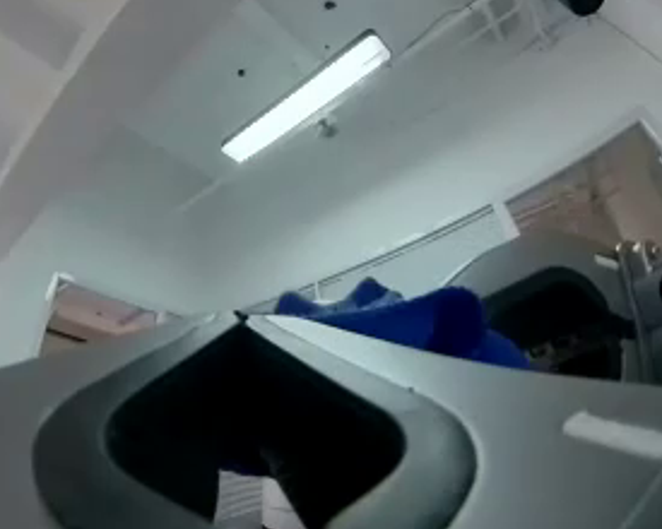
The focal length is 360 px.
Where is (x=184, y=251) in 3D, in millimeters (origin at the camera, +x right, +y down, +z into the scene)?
(-1349, -77, 3259)

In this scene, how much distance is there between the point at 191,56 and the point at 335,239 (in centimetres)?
178.2

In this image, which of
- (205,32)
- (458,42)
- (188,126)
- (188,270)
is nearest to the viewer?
(205,32)

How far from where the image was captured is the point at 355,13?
220.6 centimetres

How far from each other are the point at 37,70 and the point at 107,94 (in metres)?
1.62

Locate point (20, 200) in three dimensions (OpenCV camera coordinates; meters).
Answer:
(-1.308, -0.188, 1.194)

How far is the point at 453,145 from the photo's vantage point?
2.46 metres

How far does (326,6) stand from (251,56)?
0.69 m

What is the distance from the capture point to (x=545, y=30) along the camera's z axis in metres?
2.15

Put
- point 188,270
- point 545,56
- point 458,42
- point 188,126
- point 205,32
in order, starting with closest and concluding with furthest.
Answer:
point 205,32 → point 545,56 → point 458,42 → point 188,126 → point 188,270

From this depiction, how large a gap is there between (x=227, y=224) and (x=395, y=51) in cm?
220.9

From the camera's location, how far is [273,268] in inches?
118.80

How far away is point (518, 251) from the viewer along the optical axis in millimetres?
175

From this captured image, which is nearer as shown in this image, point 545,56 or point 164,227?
point 545,56

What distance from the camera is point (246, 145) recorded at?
2204mm

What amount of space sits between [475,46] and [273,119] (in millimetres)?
1747

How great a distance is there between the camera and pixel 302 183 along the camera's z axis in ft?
10.21

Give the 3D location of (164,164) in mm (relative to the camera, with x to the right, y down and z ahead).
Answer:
(-1595, -914, 3178)

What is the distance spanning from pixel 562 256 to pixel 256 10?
8.262 feet

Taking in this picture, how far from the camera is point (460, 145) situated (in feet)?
7.98

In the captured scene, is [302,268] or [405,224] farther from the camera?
[302,268]

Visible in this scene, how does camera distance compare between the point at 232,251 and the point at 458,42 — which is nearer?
the point at 458,42

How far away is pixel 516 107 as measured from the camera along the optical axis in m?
2.25
